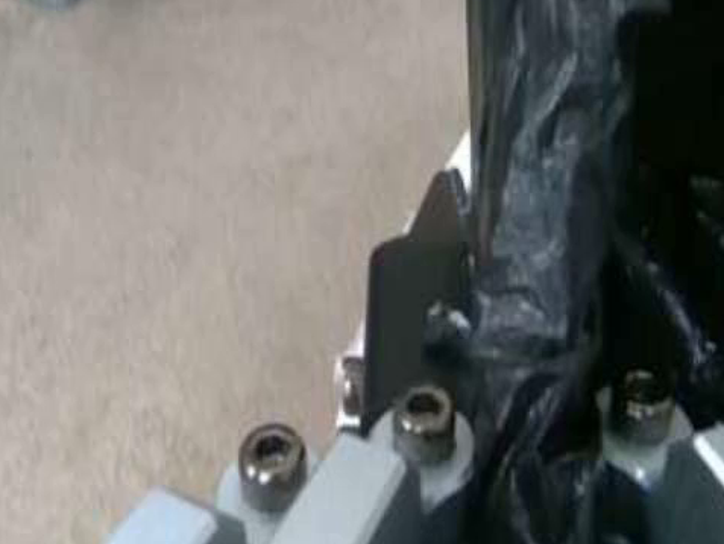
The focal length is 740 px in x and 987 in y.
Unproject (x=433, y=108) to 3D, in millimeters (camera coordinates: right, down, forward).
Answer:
(51, -87, 519)

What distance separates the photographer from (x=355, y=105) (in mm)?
529

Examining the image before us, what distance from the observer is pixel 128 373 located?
1.539ft

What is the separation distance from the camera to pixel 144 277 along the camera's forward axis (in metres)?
0.492

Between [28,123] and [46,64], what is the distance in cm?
4.2

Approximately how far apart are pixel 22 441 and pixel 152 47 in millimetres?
234

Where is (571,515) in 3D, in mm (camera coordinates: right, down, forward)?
(28, 24, 97)

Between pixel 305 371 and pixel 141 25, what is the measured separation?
254mm

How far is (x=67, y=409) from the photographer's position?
1.520ft

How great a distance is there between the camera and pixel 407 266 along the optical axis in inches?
4.95

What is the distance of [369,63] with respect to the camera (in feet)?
1.775

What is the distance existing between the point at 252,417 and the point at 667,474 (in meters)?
0.377

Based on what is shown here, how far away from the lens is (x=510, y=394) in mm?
100

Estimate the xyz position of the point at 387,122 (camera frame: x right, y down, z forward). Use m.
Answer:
(0.019, -0.079, 0.521)

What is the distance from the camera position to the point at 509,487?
9.9 centimetres

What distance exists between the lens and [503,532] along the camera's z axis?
0.099m

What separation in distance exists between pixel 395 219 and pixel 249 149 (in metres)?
0.112
